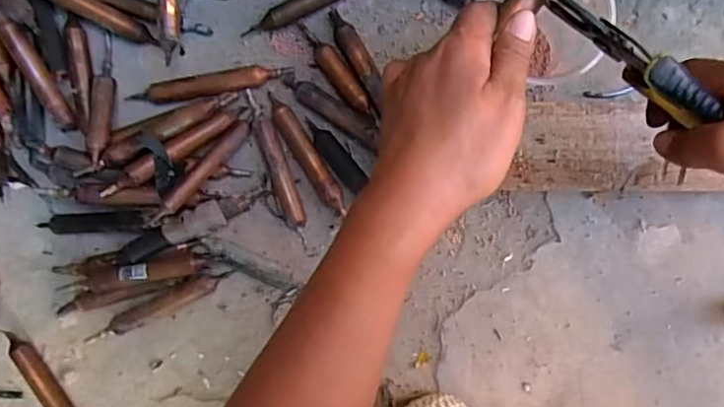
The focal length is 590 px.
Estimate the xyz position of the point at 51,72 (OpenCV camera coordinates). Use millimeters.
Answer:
(-268, -114, 535)

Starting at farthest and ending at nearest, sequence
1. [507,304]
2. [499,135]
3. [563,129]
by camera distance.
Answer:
1. [507,304]
2. [563,129]
3. [499,135]

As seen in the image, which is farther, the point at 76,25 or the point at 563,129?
the point at 76,25

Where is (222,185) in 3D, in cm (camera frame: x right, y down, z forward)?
(-12.6, -1.6, 54.7)

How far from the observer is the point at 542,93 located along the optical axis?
1.667 ft

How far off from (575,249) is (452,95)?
0.926 feet

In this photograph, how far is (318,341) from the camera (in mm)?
285

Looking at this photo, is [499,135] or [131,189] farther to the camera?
[131,189]

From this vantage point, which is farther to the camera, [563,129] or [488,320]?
[488,320]

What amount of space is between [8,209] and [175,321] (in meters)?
0.18

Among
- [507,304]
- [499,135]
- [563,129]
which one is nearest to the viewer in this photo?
[499,135]

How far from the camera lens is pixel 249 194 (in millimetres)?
536

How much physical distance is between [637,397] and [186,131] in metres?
0.46

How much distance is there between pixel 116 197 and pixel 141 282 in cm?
7.6

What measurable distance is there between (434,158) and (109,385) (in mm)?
438

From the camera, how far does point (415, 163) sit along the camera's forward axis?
27.7 cm

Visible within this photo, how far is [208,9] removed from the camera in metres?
0.54

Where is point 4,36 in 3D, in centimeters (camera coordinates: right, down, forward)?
(-29.7, -13.9, 51.8)

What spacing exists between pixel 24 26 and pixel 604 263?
1.744 feet

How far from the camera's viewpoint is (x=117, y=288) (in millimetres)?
535

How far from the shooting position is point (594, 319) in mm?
502

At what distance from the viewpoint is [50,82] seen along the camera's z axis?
1.755 ft

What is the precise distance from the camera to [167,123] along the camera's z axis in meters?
0.52
